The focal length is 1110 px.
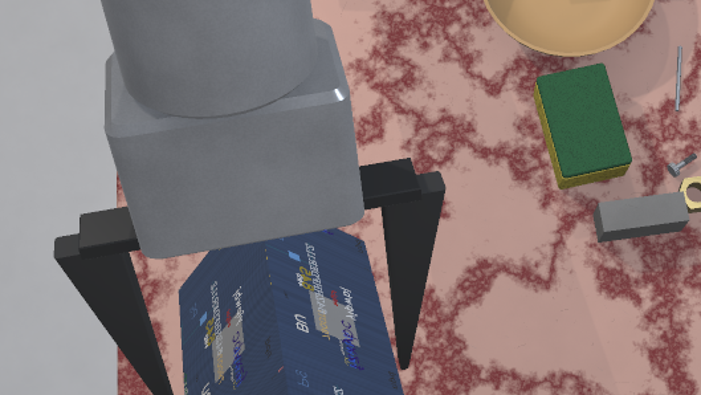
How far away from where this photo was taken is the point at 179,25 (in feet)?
1.102

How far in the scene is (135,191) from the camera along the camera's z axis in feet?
1.232

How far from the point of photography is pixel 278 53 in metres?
0.352

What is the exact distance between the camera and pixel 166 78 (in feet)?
1.147

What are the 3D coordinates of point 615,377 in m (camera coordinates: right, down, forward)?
(0.203, 0.138, 0.835)

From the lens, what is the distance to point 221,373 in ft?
1.625

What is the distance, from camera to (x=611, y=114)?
2.829 ft

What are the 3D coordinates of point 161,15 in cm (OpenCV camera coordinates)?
(-5.6, -5.4, 33.5)

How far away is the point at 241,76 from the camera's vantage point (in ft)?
1.144

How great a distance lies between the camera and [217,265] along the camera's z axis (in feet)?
1.794

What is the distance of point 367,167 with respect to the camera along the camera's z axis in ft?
1.403
